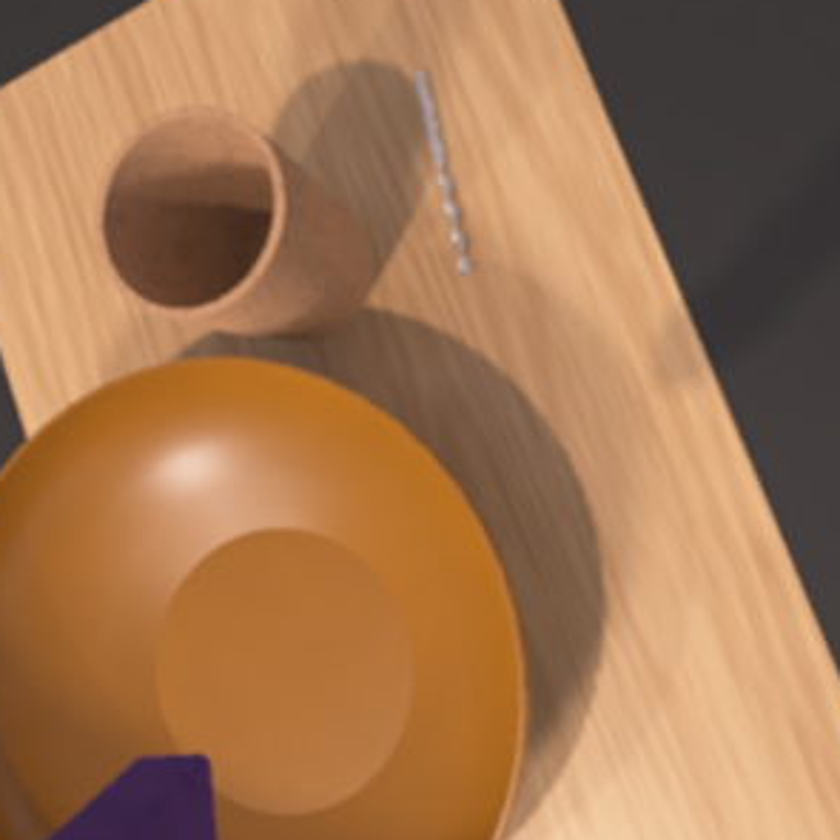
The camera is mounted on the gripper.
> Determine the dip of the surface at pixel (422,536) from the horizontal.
29°
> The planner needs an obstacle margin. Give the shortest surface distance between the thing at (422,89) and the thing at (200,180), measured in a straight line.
2.5 cm
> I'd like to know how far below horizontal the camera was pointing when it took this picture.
68°
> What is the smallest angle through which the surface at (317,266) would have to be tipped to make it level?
85°
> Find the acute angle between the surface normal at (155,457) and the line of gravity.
37°
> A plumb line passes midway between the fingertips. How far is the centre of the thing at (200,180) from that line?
16.3 cm
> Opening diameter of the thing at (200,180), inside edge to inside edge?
4.6 cm
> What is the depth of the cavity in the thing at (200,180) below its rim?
6.0 cm
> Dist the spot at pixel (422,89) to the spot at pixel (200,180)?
6.8 cm
